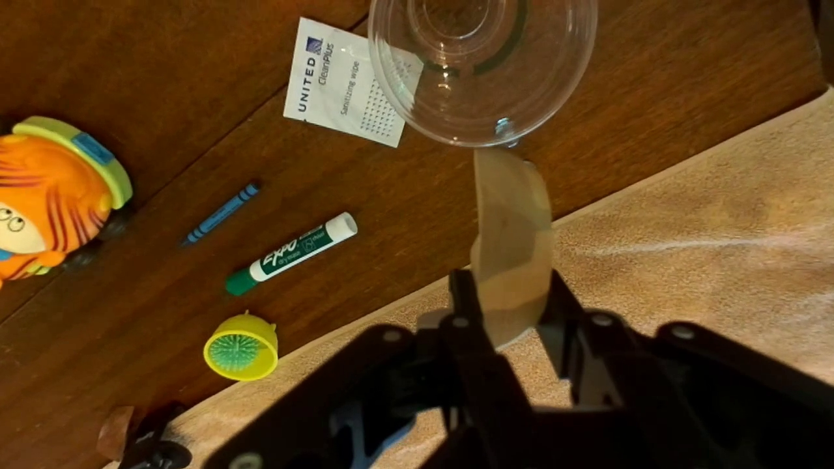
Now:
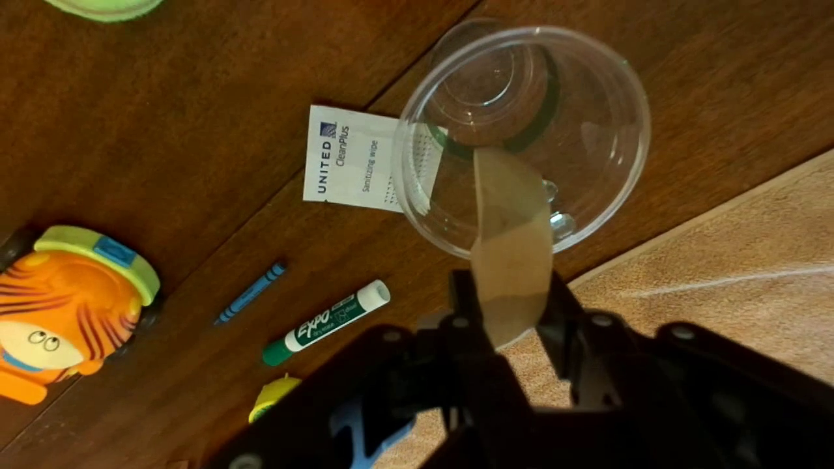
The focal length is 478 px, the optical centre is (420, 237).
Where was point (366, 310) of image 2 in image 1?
[333, 240]
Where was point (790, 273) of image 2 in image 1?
[730, 245]
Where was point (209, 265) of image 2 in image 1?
[184, 179]
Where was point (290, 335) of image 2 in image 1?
[256, 264]
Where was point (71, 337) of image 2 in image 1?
[37, 220]
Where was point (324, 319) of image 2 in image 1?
[291, 247]
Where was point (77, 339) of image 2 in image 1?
[42, 223]
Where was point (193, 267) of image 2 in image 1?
[168, 179]
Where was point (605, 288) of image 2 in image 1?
[562, 243]
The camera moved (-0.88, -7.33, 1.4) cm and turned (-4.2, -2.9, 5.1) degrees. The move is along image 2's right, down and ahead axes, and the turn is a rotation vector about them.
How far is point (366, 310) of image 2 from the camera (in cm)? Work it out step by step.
Same point in image 1: (333, 240)
Lens distortion: small
Corrected for the turn = (333, 240) rotated by (4.2, 2.9, -5.1) degrees = (357, 212)
Shift in y = 212 − 310 = -98 px
Pixels from centre = 212 − 237 = -25 px
Depth = (focal length × move down − pixels from centre × move ahead) / shift = (478 × (-7.33) − (-25) × 1.4) / (-98) = (-3503.74 − (-35)) / (-98) = -3468.74 / (-98) = 35.4 cm
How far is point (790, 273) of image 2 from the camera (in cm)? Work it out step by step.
Same point in image 1: (730, 245)
Lens distortion: small
Corrected for the turn = (730, 245) rotated by (4.2, 2.9, -5.1) degrees = (765, 180)
Shift in y = 180 − 273 = -93 px
Pixels from centre = 180 − 237 = -57 px
Depth = (focal length × move down − pixels from centre × move ahead) / shift = (478 × (-7.33) − (-57) × 1.4) / (-93) = (-3503.74 − (-79.8)) / (-93) = -3423.94 / (-93) = 36.8 cm
